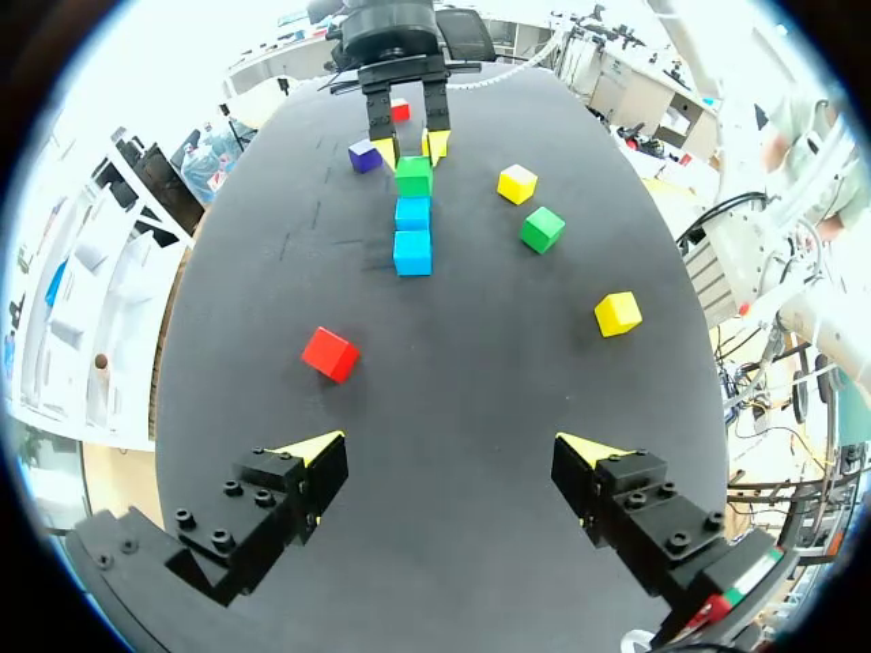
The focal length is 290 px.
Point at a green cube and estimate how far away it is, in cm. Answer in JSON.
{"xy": [542, 227], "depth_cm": 24.5}
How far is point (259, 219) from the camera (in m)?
0.29
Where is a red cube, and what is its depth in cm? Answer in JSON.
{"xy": [331, 354], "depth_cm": 20.2}
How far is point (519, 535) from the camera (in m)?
0.18
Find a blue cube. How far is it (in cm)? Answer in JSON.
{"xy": [413, 245], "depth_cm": 23.5}
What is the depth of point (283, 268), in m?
0.26
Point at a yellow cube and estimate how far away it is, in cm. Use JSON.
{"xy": [618, 313], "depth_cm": 21.5}
